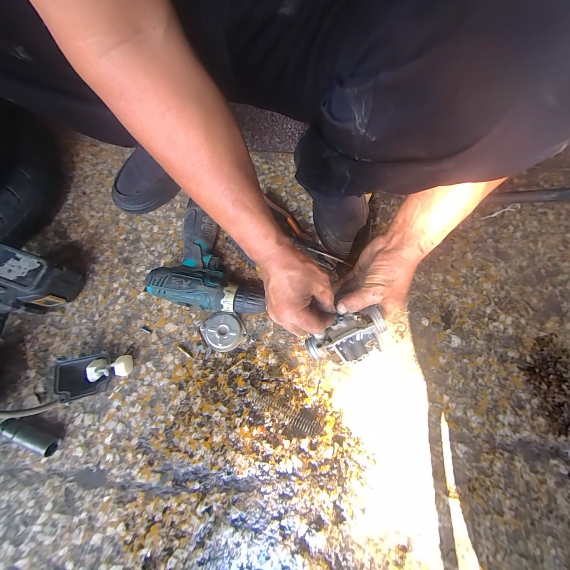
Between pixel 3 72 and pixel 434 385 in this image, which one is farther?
pixel 434 385

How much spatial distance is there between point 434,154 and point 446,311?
0.359m

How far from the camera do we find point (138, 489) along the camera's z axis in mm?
334

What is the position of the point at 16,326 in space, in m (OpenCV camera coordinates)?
(-0.423, 0.065, 0.393)

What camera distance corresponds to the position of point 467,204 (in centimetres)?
25.9

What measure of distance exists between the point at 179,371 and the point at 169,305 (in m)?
0.108

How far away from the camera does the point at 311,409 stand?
37.1 centimetres

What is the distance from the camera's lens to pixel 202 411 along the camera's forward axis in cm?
36.6

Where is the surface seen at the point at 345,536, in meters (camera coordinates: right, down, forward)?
(0.079, 0.327, 0.324)

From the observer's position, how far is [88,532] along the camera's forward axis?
0.317m

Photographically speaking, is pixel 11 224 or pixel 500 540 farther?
pixel 11 224

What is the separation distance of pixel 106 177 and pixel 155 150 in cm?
35.6

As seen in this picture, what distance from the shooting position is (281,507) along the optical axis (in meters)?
0.333

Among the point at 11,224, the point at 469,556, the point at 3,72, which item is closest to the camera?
the point at 3,72

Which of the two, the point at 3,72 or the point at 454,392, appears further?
the point at 454,392

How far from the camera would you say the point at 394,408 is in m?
0.374

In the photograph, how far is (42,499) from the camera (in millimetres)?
327

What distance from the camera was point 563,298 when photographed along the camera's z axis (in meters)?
0.431

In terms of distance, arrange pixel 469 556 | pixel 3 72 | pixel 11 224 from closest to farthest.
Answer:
pixel 3 72
pixel 469 556
pixel 11 224

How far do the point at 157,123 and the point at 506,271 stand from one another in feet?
1.865

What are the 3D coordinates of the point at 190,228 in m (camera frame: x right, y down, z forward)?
(-0.153, -0.092, 0.404)

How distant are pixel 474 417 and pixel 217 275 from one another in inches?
17.38

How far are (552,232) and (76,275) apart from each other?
2.750ft
